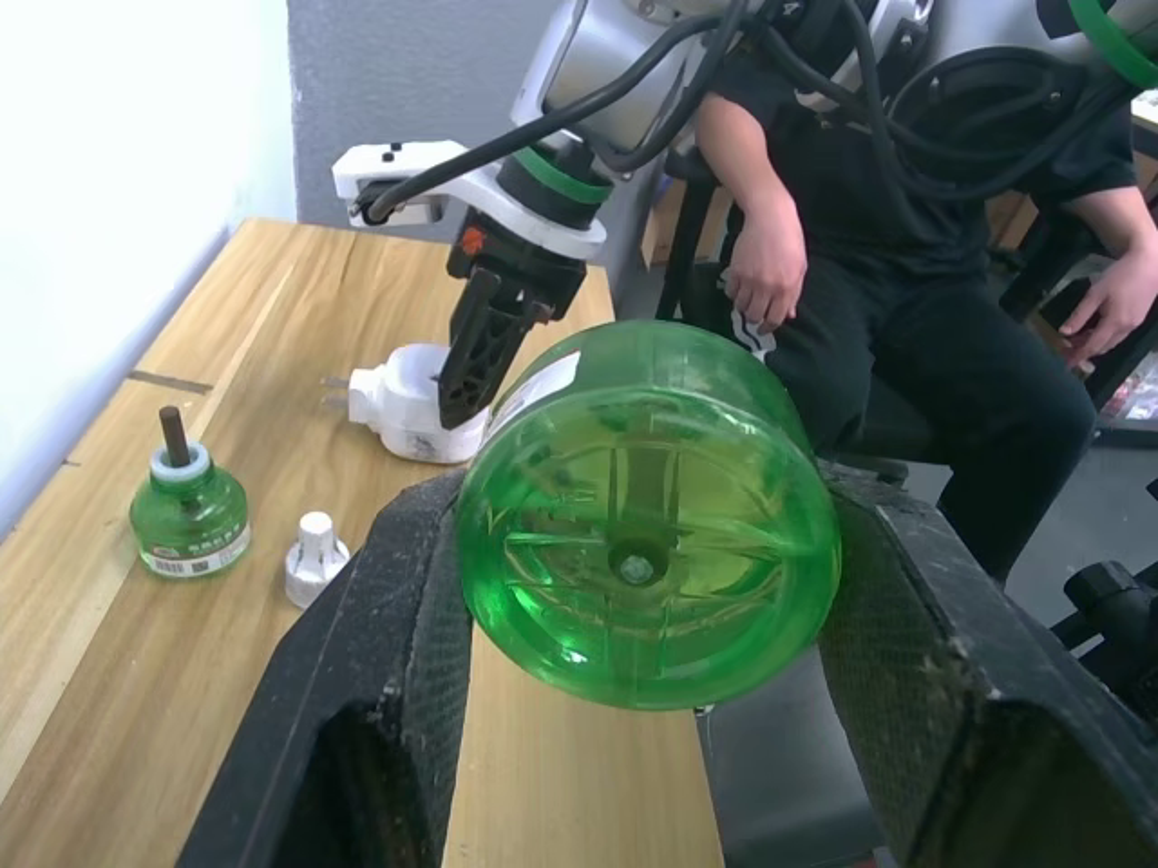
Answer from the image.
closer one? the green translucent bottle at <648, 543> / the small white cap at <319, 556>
The green translucent bottle
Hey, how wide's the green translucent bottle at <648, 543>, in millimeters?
43 millimeters
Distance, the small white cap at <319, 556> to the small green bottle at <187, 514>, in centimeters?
5.3 centimeters
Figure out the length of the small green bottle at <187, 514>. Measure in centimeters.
5.5 centimeters
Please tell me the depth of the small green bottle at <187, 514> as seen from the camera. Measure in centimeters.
27.7 centimeters
